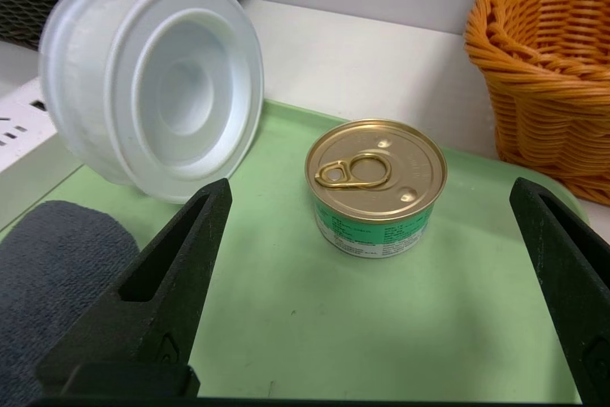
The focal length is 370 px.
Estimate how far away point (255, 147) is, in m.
0.254
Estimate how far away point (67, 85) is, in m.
0.142
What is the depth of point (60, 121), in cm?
14.8
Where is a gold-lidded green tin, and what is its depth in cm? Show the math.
Position in the image: (376, 170)
Edge pixels: (340, 248), (398, 122)
Size in the image = √((398 - 340)² + (248 - 122)²) = 139 px
True size ≈ 7.0 cm
Distance = focal length · true size / size in the image = 370 · 7.0 / 139 = 18.6 cm
